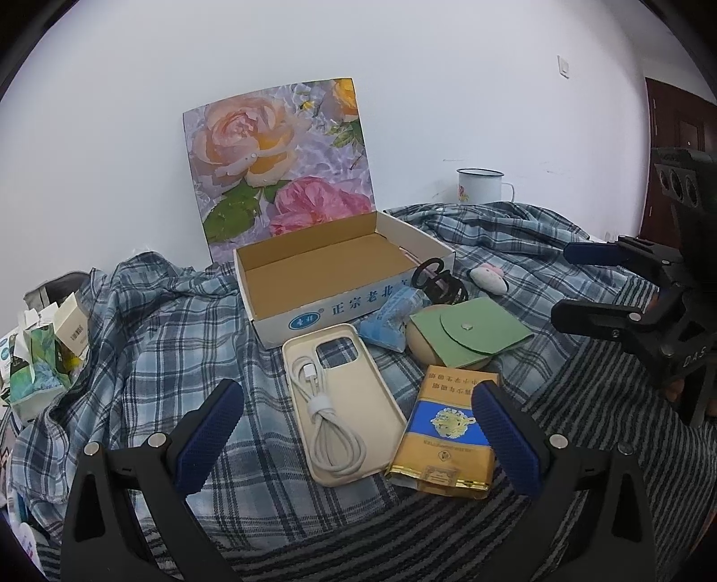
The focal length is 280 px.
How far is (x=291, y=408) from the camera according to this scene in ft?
0.658

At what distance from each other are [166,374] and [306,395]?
16.9cm

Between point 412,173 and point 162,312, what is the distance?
54.3 cm

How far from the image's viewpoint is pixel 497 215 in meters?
0.477

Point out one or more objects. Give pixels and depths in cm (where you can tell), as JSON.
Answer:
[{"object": "open cardboard box", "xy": [269, 308]}, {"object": "blue tissue packet", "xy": [390, 323], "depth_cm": 23.4}, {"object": "yellow pack", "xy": [448, 430], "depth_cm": 13.8}, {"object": "cream phone case", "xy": [358, 416], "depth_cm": 18.6}, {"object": "coiled white cable", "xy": [322, 416]}, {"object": "green pouch", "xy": [466, 335], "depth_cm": 20.8}]

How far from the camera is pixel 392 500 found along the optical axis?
0.430 ft

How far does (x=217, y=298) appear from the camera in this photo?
13.64 inches

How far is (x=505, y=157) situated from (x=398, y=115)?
0.368 meters

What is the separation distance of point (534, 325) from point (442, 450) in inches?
7.11

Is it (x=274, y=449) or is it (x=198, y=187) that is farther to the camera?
(x=198, y=187)

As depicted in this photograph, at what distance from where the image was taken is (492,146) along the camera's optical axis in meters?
0.587

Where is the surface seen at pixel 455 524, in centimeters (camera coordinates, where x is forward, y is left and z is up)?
(10.1, -5.0, -11.4)

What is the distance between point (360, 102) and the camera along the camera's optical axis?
427 mm

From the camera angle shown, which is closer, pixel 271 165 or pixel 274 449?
pixel 274 449

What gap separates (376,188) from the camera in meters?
0.532

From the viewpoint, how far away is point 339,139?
1.319 feet

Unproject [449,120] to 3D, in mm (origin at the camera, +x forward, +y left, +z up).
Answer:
(511, -211, 423)

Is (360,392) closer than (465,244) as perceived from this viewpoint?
Yes
